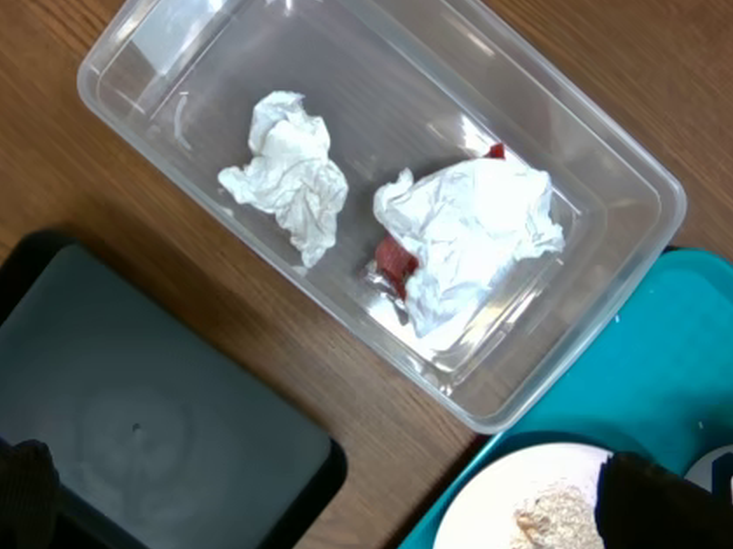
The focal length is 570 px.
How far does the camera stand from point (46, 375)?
39.5 centimetres

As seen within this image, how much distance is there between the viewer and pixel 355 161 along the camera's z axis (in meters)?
0.416

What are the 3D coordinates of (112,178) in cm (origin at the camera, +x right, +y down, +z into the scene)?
(-18.5, -7.0, 40.0)

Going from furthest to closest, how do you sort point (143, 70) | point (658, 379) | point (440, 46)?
point (658, 379), point (440, 46), point (143, 70)

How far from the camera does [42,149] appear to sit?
0.394m

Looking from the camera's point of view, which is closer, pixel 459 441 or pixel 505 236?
pixel 505 236

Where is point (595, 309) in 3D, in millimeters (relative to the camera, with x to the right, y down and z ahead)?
(133, 20, 339)

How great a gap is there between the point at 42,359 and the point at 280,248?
7.49 inches

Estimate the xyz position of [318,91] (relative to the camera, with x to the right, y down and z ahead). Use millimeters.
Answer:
(-35, -134, 412)

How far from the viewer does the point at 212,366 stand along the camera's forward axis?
40.8 centimetres

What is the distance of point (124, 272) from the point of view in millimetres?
402

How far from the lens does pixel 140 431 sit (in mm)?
403

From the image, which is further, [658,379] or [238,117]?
[658,379]

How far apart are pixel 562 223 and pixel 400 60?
0.170 m

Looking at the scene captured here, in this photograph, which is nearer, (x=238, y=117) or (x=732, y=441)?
(x=238, y=117)

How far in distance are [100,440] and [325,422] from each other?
0.165m

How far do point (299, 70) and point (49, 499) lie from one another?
0.369 m

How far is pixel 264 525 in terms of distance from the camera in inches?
16.26

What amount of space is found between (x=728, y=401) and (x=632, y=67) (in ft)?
0.872

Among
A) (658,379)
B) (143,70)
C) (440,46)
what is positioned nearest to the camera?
(143,70)

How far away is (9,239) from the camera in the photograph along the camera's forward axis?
393mm

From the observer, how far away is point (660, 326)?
1.448ft

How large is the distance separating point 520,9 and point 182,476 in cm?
42.8
